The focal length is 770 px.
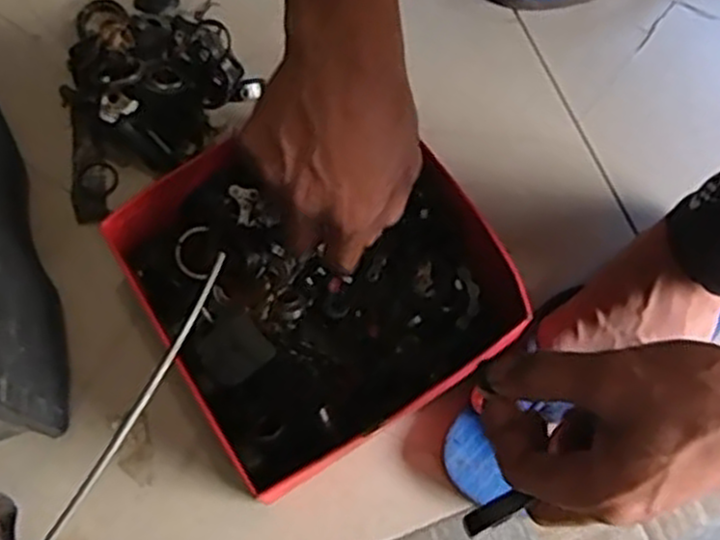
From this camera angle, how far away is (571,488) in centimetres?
33.4

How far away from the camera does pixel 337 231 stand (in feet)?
1.367

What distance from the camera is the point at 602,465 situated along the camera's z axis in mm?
323

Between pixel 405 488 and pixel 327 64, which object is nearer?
pixel 327 64

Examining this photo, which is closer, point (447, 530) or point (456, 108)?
point (447, 530)

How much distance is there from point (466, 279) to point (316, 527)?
19.4 centimetres

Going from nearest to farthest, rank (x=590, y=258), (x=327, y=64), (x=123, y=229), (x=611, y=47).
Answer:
(x=327, y=64) < (x=123, y=229) < (x=590, y=258) < (x=611, y=47)

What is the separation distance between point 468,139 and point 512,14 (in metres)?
0.114

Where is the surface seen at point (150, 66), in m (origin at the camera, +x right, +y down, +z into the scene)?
(-0.156, -0.152, 0.573)

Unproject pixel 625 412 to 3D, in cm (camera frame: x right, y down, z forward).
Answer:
(11.0, 5.9, 31.8)

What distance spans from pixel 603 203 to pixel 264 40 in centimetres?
29.7

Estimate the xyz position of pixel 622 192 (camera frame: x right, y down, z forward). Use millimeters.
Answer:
(200, -59, 588)

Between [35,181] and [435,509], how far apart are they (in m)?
0.372

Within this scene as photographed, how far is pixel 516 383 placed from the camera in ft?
1.147

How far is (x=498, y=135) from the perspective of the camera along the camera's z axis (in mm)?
613

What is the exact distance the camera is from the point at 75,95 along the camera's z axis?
592 mm

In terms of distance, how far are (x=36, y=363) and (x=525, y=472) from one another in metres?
0.295

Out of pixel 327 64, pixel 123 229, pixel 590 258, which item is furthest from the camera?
pixel 590 258

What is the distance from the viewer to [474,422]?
51.6 centimetres

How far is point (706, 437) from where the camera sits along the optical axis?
306 mm

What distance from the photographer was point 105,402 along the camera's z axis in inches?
21.02

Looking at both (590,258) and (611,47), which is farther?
(611,47)

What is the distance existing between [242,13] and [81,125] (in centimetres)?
16.0
